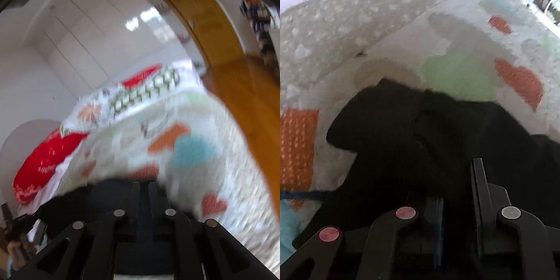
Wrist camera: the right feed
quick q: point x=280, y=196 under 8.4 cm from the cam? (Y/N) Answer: N.
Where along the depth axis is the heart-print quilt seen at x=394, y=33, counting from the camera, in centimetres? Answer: Around 27.3 cm.
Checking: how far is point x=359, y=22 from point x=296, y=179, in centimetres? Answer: That's roughly 19.1 cm.
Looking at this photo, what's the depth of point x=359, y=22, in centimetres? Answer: The camera is 25.8 cm from point x=359, y=22.
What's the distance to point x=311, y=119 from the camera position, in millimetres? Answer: Close to 184 mm.
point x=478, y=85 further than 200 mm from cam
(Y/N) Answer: Y.
